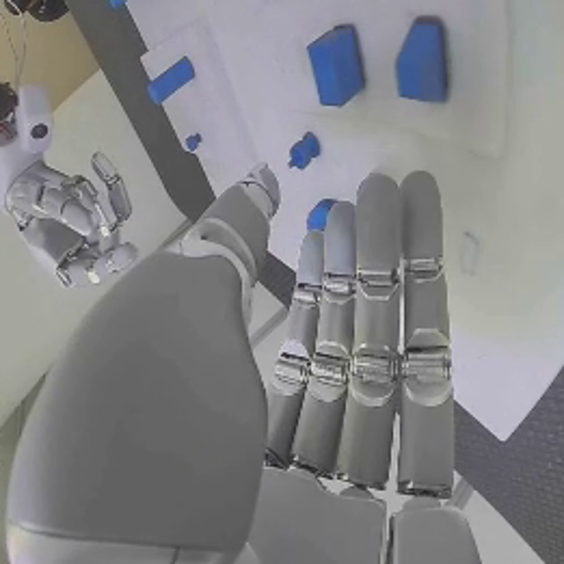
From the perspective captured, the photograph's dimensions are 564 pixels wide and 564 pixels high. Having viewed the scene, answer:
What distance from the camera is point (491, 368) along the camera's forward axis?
0.505 feet

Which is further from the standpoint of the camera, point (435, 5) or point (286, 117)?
point (286, 117)

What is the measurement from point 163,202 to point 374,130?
1.56 meters

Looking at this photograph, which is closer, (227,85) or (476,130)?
(476,130)

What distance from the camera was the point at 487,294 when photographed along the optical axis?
0.13m

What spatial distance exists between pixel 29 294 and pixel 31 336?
0.18 meters

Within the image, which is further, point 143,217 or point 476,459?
point 143,217

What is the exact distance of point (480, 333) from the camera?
5.84 inches

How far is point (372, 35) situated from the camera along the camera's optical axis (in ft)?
0.31

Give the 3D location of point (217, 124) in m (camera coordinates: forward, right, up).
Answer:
(0.227, -0.051, 0.105)

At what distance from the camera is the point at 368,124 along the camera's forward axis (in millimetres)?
131

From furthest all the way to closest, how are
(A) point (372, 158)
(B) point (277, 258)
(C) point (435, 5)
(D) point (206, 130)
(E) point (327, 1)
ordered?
(B) point (277, 258) → (D) point (206, 130) → (A) point (372, 158) → (E) point (327, 1) → (C) point (435, 5)

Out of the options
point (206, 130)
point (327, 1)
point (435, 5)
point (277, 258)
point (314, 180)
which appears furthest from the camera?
point (277, 258)

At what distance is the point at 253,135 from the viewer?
0.21 m

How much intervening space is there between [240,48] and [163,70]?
12.1 cm

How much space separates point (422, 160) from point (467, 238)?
1.40 inches

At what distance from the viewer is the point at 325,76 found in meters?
0.10

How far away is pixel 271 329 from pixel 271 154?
102.5 cm

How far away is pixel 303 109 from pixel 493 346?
0.15 m

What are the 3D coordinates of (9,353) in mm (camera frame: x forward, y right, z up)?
(951, -1235, -257)

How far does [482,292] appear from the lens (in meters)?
0.13

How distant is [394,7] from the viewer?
0.272 feet

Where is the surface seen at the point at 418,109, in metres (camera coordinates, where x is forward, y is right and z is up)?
(0.101, 0.053, 0.052)
